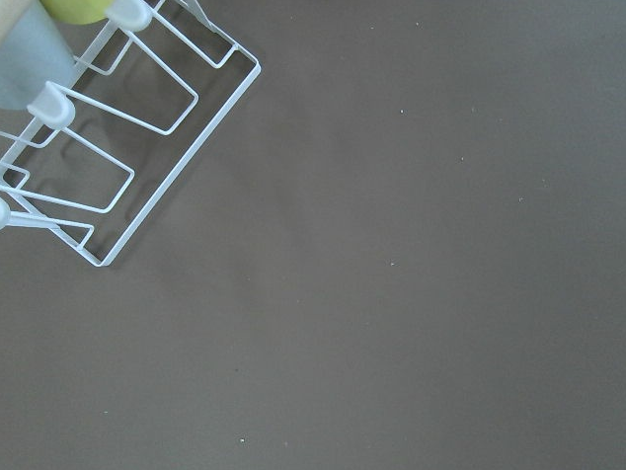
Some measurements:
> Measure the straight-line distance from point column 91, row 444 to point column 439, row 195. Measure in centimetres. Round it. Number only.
38
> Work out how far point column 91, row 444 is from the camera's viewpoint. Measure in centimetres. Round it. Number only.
41
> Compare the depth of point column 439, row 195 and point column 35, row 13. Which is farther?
point column 439, row 195
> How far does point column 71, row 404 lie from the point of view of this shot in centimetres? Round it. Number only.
41
